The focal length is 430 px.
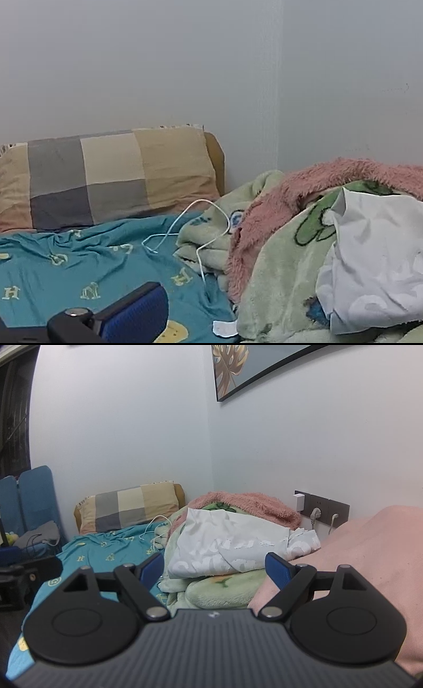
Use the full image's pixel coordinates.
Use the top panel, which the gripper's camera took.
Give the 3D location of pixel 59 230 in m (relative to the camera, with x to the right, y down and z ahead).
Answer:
(-0.414, 0.151, 1.099)

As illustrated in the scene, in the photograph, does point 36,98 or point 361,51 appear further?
point 36,98

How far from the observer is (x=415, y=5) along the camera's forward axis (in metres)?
0.916

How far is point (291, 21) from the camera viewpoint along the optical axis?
1.477 meters

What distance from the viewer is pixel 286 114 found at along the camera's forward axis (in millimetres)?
1570

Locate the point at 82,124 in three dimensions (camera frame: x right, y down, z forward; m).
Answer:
(-0.451, -0.160, 1.435)

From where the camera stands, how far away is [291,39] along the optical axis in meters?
1.489

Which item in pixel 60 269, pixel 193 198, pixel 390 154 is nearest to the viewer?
pixel 60 269

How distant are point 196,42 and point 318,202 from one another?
100.0 centimetres

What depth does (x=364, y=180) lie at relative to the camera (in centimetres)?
70.2

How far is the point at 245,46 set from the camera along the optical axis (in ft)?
5.154

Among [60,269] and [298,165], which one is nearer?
[60,269]

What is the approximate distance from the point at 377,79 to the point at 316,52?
1.042 ft

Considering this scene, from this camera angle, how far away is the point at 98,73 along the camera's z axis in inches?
56.04

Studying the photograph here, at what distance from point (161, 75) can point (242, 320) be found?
3.347ft

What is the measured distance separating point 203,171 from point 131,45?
0.515 meters

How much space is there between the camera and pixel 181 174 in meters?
1.319
